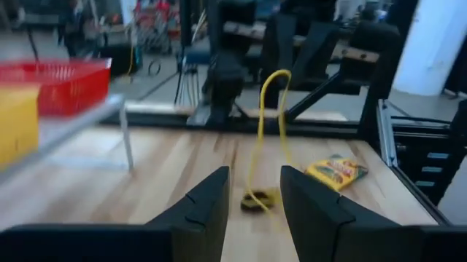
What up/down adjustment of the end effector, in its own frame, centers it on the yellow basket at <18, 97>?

1.4 cm up

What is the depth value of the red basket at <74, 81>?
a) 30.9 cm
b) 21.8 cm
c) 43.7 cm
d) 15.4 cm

a) 30.9 cm

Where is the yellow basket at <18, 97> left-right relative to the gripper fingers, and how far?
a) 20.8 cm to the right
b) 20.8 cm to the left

b) 20.8 cm to the left

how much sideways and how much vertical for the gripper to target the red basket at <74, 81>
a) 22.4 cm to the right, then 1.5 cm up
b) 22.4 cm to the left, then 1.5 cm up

b) 22.4 cm to the left, then 1.5 cm up

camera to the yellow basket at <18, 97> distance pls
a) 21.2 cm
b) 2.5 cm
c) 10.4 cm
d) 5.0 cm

a) 21.2 cm

